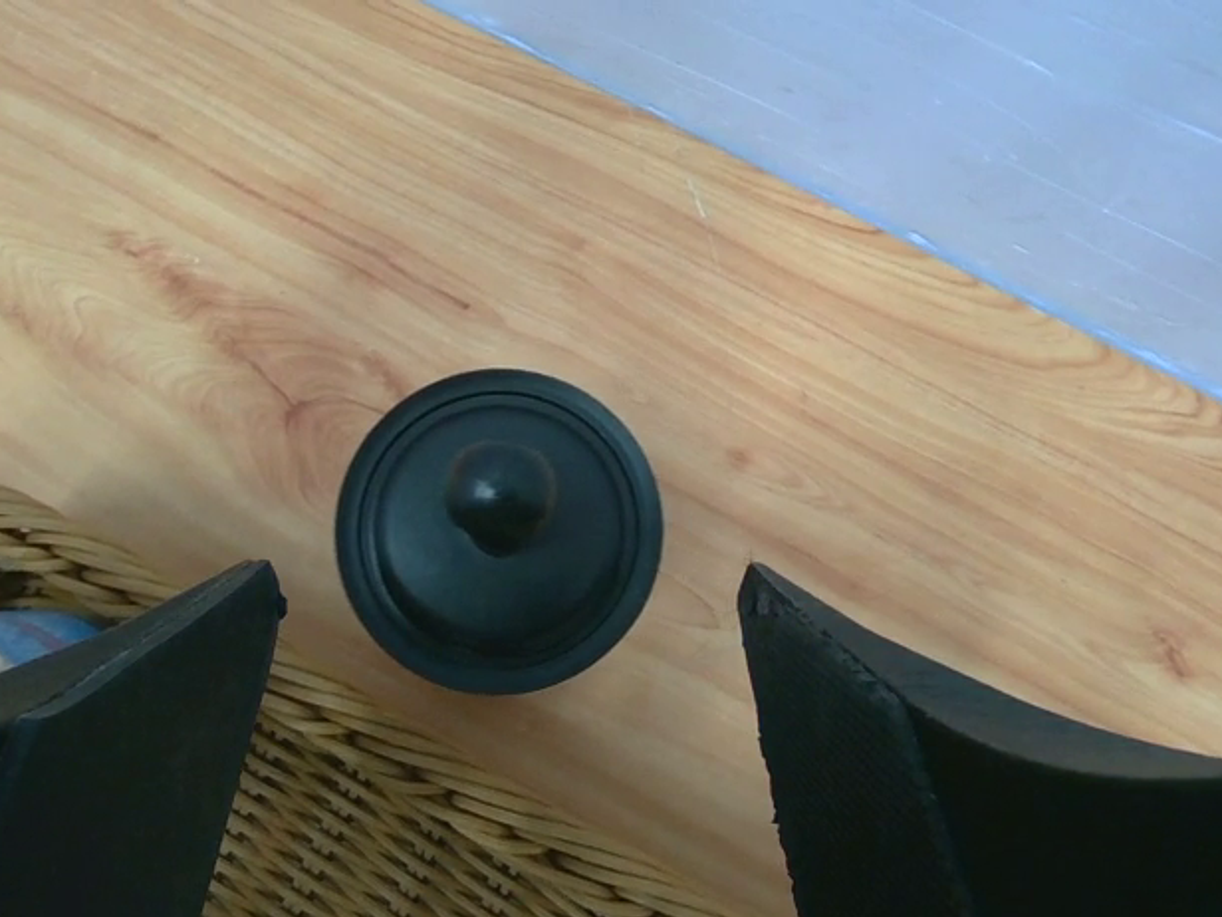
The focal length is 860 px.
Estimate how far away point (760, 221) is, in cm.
29.3
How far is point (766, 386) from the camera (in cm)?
28.1
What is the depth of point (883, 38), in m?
0.228
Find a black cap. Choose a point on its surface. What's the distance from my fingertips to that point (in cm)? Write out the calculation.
Where the fingertips would meet: pixel (499, 583), depth ~ 14.9 cm
Black cap: pixel (496, 505), depth ~ 12.3 cm
Ahead = object depth - fingertip depth = 12.3 - 14.9 = -2.6 cm
Right of the fingertips ~ 0.1 cm
Down from the fingertips ~ -1.5 cm
Total distance = sqrt(ahead**2 + right**2 + down**2) = sqrt((-2.6)**2 + 0.1**2 + (-1.5)**2) = 3.0 cm
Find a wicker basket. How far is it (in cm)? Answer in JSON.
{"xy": [391, 852], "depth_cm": 24.1}
